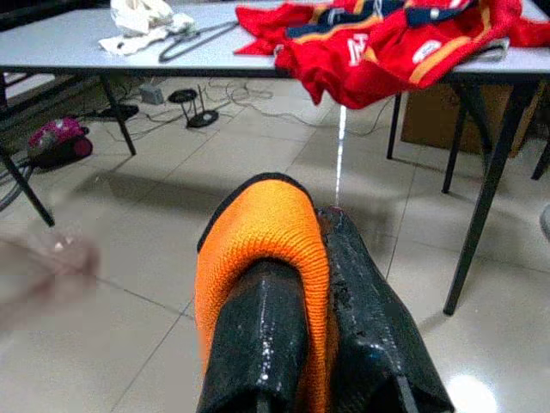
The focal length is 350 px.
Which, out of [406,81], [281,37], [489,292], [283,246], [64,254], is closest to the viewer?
[283,246]

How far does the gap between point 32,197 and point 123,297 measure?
594 mm

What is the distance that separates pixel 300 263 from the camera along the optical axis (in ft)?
0.214

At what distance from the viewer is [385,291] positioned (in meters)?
0.063

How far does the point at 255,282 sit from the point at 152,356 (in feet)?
3.283

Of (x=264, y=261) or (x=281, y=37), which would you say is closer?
(x=264, y=261)

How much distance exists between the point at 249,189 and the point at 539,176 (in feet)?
4.927

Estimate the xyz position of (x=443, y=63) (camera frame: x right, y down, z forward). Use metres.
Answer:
(0.263, -0.220, 0.543)

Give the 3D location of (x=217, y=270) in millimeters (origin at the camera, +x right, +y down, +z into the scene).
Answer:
(-11, 13, 68)

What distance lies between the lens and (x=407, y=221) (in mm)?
1159

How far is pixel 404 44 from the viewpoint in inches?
23.15

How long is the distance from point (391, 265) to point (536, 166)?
2.449ft

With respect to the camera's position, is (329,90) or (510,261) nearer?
(329,90)

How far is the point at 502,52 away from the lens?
21.65 inches

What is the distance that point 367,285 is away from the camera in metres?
0.063

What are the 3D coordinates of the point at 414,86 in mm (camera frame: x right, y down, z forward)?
(217, -182, 541)

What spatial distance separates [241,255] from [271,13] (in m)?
0.894

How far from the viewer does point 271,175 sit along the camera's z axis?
91 millimetres

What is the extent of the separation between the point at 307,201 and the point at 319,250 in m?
0.017

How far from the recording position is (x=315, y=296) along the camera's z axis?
64 mm

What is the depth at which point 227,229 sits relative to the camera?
0.231 feet

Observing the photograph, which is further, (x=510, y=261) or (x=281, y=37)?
(x=510, y=261)

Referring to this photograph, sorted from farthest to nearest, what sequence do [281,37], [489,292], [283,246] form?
[489,292] → [281,37] → [283,246]
